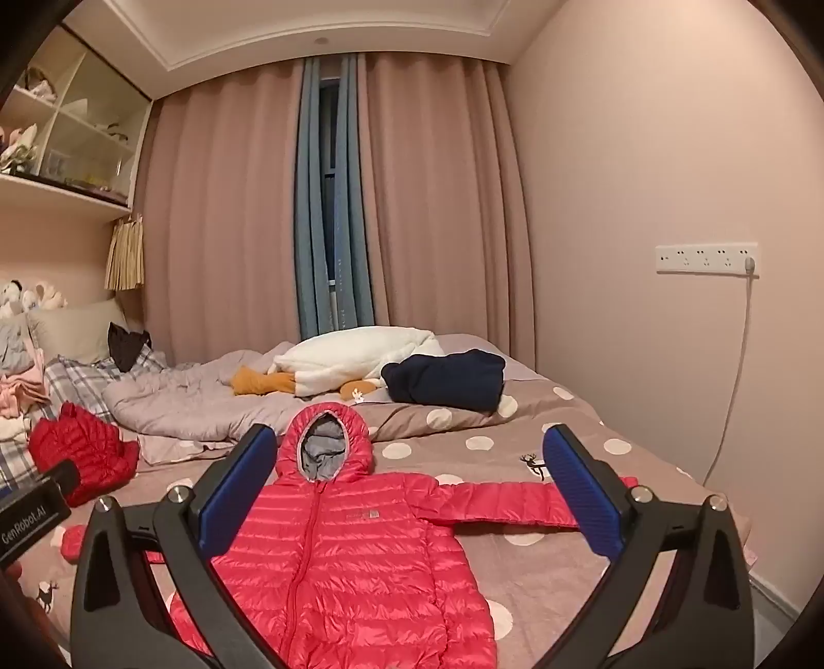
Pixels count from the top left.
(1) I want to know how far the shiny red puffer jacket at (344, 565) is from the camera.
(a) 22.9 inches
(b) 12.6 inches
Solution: b
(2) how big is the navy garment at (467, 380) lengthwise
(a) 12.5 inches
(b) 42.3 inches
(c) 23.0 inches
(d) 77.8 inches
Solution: a
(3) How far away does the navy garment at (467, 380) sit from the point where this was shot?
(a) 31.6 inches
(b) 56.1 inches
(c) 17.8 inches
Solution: a
